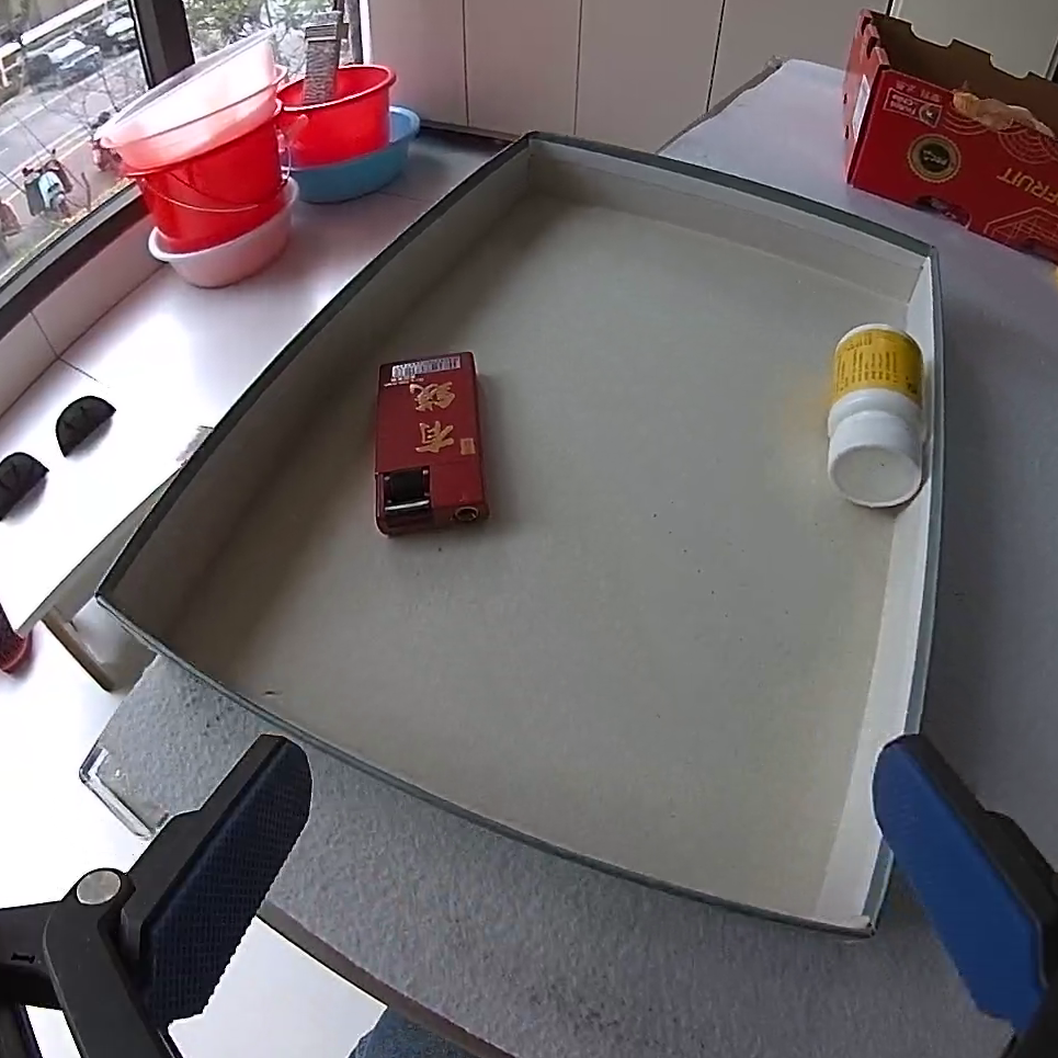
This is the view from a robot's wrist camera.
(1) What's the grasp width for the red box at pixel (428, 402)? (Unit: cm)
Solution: 3.3 cm
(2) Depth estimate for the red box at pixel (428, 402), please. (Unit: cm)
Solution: 21.3 cm
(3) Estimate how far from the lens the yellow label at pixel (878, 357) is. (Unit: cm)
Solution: 21.0 cm
